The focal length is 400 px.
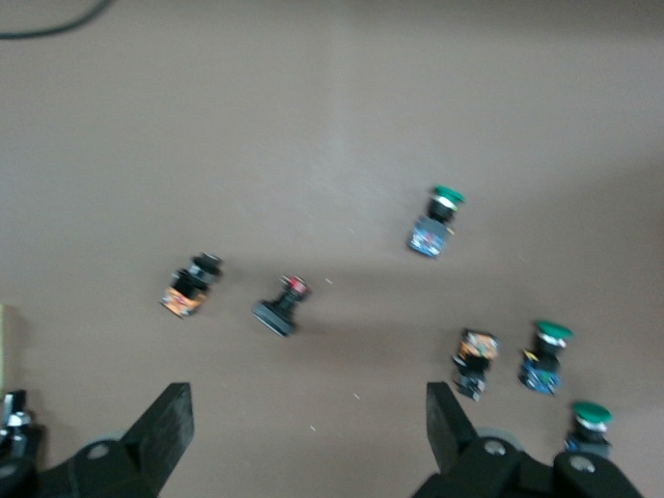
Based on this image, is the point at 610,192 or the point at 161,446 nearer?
the point at 161,446

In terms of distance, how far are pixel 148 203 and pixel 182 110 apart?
0.387 feet

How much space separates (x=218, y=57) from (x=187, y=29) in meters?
0.049

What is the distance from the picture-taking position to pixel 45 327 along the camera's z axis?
1.622ft

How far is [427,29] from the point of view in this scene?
1.503 ft

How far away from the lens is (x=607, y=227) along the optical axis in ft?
1.526

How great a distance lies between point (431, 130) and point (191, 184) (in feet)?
0.950

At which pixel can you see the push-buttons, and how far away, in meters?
[284, 304], 0.466 meters

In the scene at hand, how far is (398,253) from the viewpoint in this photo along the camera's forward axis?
475 mm

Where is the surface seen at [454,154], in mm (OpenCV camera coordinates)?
(140, -112, 466)

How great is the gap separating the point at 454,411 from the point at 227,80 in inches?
17.95

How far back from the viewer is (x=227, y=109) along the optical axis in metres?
0.471

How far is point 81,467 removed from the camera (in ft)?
0.320

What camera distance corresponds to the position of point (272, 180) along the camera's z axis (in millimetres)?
475

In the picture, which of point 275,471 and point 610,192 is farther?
point 275,471

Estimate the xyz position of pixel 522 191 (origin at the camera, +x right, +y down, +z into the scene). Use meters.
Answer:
(0.219, -0.069, 0.466)

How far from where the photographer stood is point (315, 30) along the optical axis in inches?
18.19
